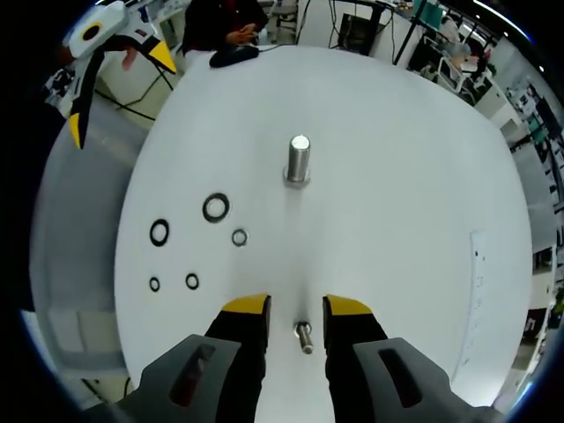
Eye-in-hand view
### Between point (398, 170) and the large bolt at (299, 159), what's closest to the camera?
large bolt at (299, 159)

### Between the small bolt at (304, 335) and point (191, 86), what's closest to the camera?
small bolt at (304, 335)

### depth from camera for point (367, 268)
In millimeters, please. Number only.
191

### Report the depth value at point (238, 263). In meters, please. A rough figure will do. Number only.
0.19

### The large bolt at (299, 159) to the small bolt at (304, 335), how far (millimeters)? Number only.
159

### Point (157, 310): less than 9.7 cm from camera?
no

